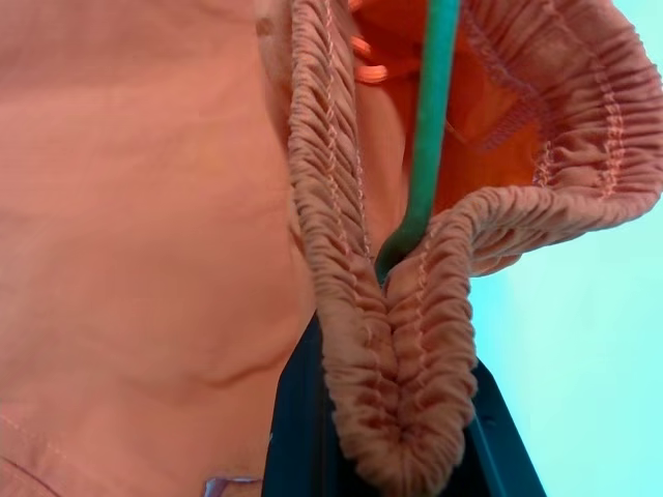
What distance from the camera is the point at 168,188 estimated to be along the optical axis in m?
0.175

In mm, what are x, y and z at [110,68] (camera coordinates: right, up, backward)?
(-100, 84, -186)

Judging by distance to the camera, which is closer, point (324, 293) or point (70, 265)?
point (324, 293)

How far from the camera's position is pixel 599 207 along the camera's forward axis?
7.8 centimetres

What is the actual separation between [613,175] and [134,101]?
0.186m

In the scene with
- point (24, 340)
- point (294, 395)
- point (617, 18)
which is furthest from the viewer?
point (24, 340)

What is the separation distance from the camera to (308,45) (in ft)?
0.261

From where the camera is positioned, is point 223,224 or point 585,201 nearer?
point 585,201

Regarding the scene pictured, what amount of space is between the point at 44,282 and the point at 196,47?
0.399 feet

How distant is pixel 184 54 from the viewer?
18.6 cm

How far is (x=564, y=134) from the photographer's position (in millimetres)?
98

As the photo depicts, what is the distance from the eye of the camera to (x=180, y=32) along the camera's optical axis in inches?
7.30

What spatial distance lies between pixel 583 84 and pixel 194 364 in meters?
0.149

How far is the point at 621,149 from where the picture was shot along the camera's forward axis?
0.290 ft

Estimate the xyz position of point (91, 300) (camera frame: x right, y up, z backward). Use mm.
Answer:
(-94, -20, -161)

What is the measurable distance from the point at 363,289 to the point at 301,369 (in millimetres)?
16

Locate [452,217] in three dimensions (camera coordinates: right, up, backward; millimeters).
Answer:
(19, 5, -63)

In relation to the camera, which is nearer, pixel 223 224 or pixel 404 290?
pixel 404 290

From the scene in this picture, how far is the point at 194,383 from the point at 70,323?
0.184ft

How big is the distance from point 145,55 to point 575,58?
17.5cm

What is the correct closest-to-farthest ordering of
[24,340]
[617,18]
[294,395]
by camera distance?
[294,395], [617,18], [24,340]

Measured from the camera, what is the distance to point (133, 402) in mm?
151

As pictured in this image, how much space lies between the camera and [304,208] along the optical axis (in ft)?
0.217
